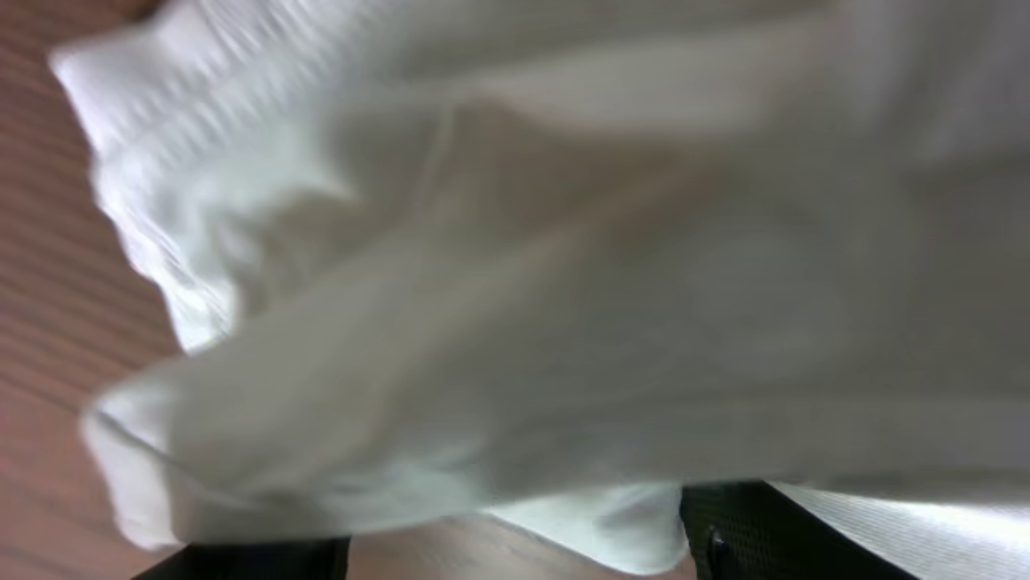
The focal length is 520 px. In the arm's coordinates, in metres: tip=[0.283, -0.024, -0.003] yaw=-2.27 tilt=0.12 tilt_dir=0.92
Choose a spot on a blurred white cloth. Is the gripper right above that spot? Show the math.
Blurred white cloth: pixel (562, 242)
Going straight down, the gripper lands at: (513, 462)
Offset right in the image ~ 0.006 m
Offset up in the image ~ 0.042 m
Image right, in the arm's axes = (cos(yaw), sin(yaw)) = (cos(-2.27), sin(-2.27)) = (-0.644, -0.765)
Image up, in the arm's axes = (-sin(yaw), cos(yaw)) = (0.765, -0.644)
Move = offset right * image right + offset up * image up = 0.006 * (-0.644, -0.765) + 0.042 * (0.765, -0.644) = (0.028, -0.032) m
Goal = tip + move = (0.283, -0.024) + (0.028, -0.032) = (0.311, -0.056) m
Distance to move = sqrt(0.028**2 + (-0.032)**2) = 0.043 m
Lined up (within 0.02 m)? 0.043 >= 0.02, so no
